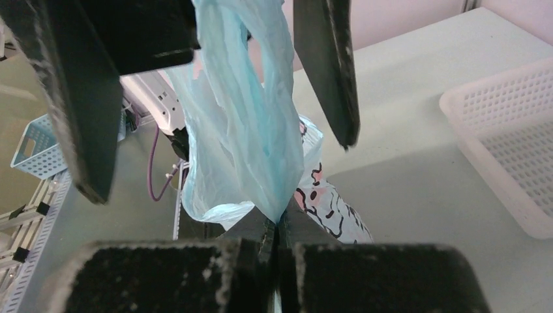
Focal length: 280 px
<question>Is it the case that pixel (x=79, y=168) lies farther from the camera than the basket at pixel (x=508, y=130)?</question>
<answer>no</answer>
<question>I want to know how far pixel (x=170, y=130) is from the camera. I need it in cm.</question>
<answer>roughly 49.7 centimetres</answer>
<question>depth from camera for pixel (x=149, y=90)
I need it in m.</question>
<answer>roughly 0.462 metres</answer>
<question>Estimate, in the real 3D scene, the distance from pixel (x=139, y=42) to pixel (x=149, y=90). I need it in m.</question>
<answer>roughly 0.368 metres</answer>
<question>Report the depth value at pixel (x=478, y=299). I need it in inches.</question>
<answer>roughly 1.2 inches</answer>
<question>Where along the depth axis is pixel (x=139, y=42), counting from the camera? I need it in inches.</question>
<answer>roughly 5.2 inches</answer>
